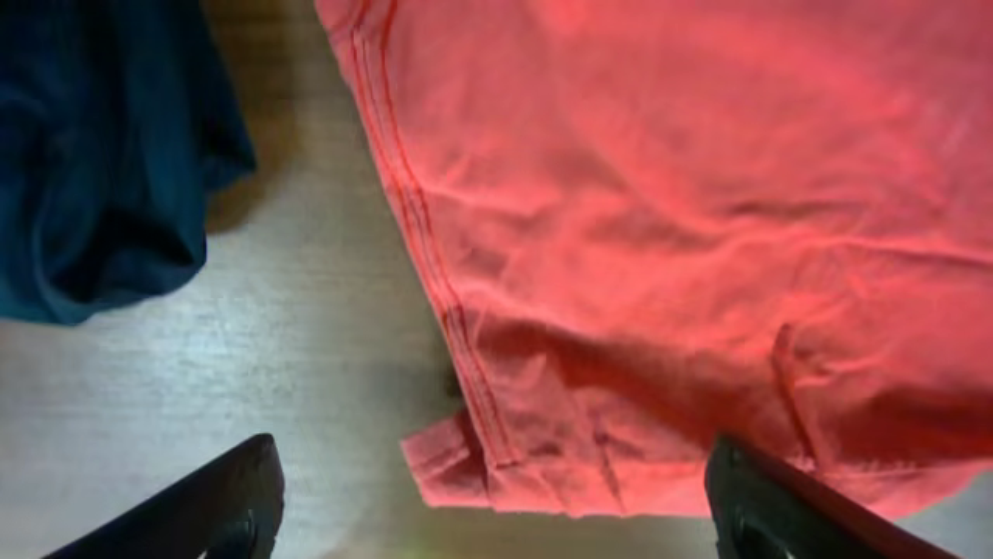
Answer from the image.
The sideways and vertical offset from the gripper's axis to the dark navy garment located at (93, 156) is 10.7 centimetres to the left and 4.4 centimetres up.
